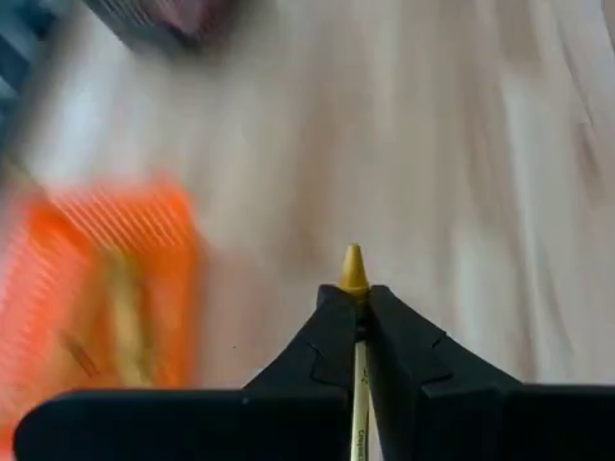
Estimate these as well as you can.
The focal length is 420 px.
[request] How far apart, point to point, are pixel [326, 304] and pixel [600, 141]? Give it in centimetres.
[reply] Around 29.8 centimetres, point to point.
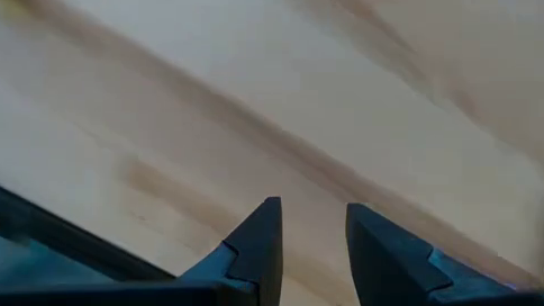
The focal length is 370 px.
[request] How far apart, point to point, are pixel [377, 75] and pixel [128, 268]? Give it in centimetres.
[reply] Around 14.3 centimetres, point to point.
